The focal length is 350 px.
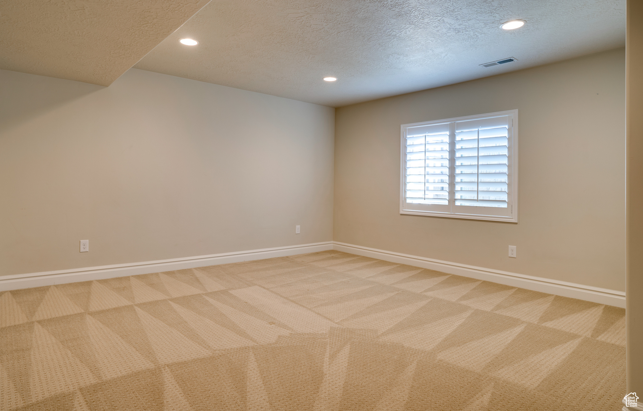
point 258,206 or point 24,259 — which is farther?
point 258,206

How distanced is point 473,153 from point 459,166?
21 centimetres

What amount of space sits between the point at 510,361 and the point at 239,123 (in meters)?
3.99

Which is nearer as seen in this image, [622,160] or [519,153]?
[622,160]

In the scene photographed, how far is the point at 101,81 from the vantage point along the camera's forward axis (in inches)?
141

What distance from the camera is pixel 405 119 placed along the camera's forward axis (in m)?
4.81

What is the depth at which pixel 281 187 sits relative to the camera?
5.22m

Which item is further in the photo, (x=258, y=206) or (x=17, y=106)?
(x=258, y=206)

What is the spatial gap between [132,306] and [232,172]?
2186 mm

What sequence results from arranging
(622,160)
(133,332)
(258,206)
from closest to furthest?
(133,332) → (622,160) → (258,206)

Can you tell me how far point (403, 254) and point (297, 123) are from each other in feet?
8.10

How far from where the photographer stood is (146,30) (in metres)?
2.30

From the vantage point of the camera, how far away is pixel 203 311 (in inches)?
114

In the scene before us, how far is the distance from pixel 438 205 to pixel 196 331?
3182mm

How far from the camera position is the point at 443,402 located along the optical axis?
1.71 m

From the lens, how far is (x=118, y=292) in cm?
336

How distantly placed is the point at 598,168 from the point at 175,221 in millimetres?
4444

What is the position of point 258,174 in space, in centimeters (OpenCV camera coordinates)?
(-88, -43, 495)

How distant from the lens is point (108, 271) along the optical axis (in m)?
3.82

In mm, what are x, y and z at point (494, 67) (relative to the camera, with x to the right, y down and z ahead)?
(1783, -1426, 3662)

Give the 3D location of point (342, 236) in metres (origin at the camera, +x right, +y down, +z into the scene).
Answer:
(0.33, 0.50, 5.77)

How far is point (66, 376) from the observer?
1.88 metres

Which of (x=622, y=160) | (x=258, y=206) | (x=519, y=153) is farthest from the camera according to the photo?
(x=258, y=206)
